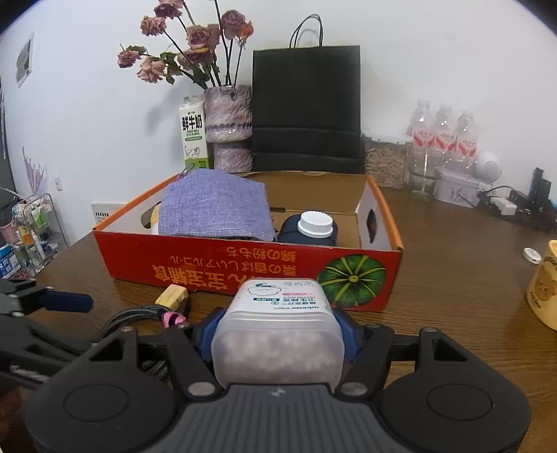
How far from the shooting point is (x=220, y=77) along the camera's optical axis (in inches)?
20.60

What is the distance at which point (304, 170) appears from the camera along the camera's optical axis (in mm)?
579

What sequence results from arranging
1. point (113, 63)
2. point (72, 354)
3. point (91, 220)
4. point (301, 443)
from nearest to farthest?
point (301, 443)
point (72, 354)
point (113, 63)
point (91, 220)

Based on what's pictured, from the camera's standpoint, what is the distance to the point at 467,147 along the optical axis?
47.2 cm

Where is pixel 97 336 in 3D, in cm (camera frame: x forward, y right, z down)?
(20.6, -18.4, 8.6)

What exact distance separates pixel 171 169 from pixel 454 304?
89.6 cm

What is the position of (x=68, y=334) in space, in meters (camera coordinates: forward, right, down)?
(0.203, -0.231, 0.090)

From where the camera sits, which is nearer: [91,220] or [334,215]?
[334,215]

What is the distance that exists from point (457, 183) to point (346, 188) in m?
0.296

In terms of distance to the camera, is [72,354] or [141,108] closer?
[72,354]

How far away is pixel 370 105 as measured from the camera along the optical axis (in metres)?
0.548

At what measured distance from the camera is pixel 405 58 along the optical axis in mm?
448

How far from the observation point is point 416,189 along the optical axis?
49.7 centimetres

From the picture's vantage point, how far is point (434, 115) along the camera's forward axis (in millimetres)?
484

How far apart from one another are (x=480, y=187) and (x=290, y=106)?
0.496 m

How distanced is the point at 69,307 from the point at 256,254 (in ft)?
0.613

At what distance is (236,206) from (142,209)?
0.154 m

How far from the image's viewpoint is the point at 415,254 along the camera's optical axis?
315mm

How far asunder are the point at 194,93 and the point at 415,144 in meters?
0.645

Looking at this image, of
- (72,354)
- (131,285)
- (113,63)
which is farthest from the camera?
(113,63)

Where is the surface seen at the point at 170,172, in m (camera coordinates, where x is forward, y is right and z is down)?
(0.839, -0.389, -0.281)

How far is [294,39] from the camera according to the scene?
0.504 metres

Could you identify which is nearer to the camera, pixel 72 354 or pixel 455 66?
pixel 72 354
